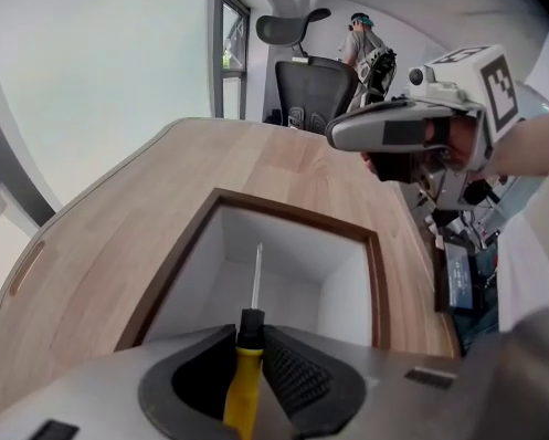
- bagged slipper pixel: Not visible.
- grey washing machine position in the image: Not in this picture.
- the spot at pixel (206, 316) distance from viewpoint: 5 inches.
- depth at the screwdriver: 3 inches.
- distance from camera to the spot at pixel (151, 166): 12 inches.
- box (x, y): (291, 215)
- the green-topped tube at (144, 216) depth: Not in view.
